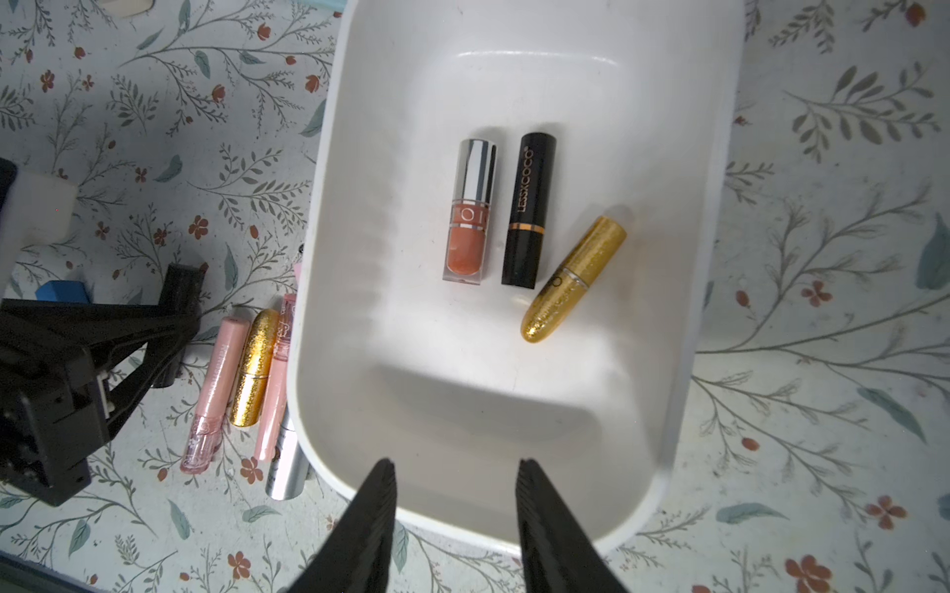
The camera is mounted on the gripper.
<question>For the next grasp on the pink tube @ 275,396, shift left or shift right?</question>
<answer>left</answer>
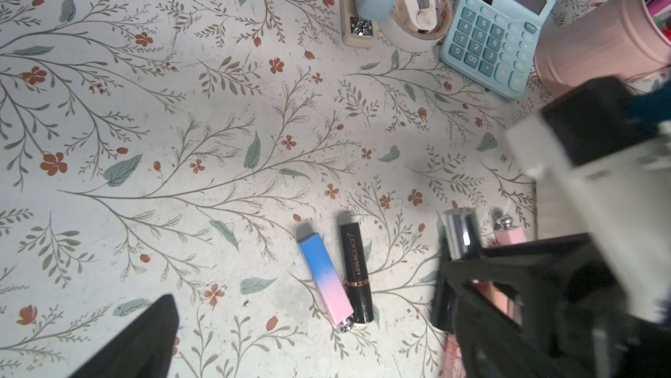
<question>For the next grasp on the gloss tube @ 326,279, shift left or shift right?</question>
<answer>right</answer>
